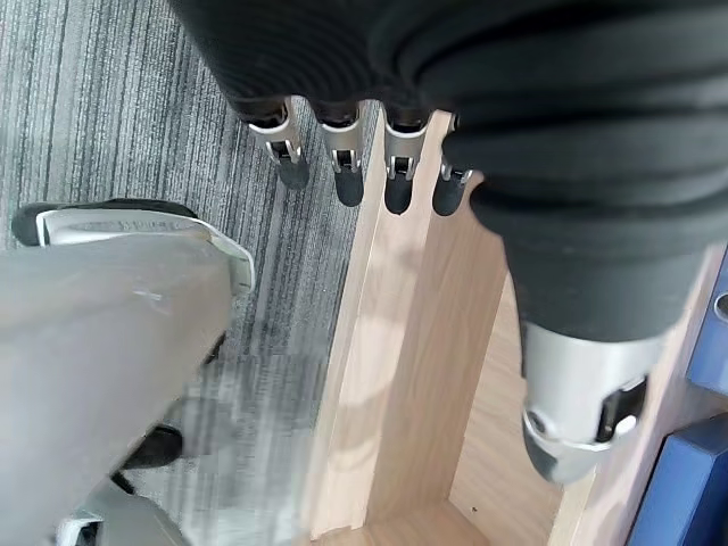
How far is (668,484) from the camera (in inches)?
12.99

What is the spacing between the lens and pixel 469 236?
661 mm

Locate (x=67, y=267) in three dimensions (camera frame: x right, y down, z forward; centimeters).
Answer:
(-10.3, -0.9, 12.2)

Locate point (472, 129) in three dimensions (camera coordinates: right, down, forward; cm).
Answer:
(1.8, -2.8, 6.2)

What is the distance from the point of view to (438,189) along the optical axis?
6.51 inches

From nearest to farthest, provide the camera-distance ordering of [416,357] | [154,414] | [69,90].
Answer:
[154,414], [69,90], [416,357]

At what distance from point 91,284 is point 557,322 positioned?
143 millimetres

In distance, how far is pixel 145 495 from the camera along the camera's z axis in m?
0.541

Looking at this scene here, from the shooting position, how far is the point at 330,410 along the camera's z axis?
62.9 centimetres

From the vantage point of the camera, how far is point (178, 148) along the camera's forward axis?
458mm

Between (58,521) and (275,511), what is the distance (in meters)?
0.665

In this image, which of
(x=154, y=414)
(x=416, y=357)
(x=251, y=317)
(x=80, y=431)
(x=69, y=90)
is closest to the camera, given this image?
(x=80, y=431)

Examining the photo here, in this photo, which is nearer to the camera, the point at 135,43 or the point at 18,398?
the point at 18,398

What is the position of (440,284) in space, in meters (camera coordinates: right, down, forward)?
(0.129, -0.015, 0.655)

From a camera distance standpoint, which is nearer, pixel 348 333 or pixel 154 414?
pixel 154 414

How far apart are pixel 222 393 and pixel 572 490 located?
0.484 m

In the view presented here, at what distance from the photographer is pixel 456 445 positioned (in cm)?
79.0

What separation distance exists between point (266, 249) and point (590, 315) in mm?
523

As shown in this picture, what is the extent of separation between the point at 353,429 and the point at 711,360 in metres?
0.498

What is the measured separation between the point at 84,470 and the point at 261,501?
2.082 feet

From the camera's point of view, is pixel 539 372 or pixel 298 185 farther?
pixel 298 185

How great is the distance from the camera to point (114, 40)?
404 mm

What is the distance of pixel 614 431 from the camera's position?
0.078m
